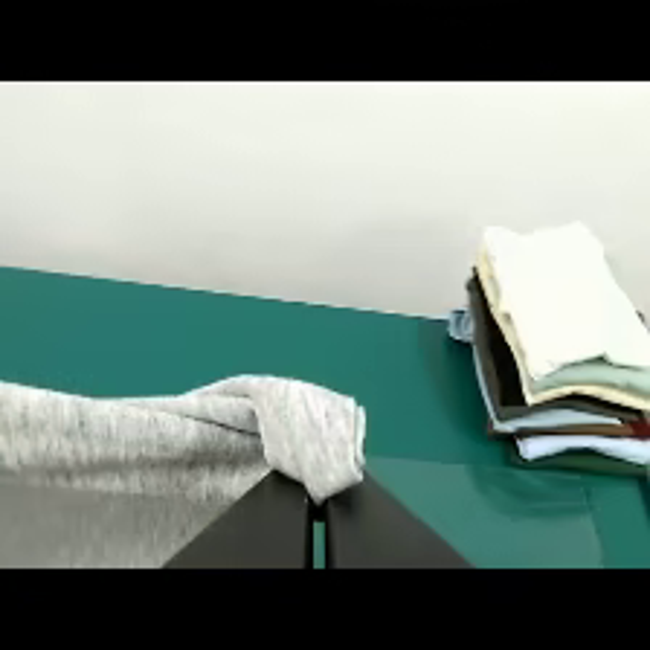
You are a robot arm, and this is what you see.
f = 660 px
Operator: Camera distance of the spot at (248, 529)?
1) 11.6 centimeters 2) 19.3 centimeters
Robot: 1
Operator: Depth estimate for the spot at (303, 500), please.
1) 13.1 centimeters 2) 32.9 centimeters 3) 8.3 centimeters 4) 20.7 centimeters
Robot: 1
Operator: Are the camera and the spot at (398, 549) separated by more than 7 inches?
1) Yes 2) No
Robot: 2
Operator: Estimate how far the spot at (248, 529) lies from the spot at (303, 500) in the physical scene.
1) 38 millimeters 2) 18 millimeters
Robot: 2
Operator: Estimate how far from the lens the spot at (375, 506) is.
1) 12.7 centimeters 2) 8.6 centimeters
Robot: 1
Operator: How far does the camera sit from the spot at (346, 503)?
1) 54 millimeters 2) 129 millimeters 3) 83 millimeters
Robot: 2
